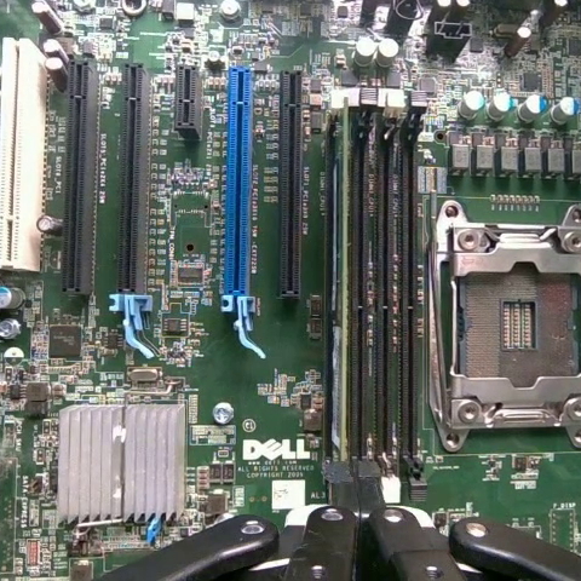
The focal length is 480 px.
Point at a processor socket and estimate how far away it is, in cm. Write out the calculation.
Location: (519, 315)
Endpoints: (517, 226), (521, 427)
Size in pixels = sqrt((521 - 517)^2 + (427 - 226)^2) = 201 px
True size: about 8.4 cm
Distance = focal length * true size / size in pixels = 480 * 8.4 / 201 = 20.1 cm
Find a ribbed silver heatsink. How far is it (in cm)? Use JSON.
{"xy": [121, 461], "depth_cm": 18.2}
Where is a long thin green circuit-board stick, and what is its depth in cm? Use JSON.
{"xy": [338, 291], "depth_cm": 19.3}
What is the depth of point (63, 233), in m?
0.185
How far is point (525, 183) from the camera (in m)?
0.207
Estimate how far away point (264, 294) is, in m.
0.196
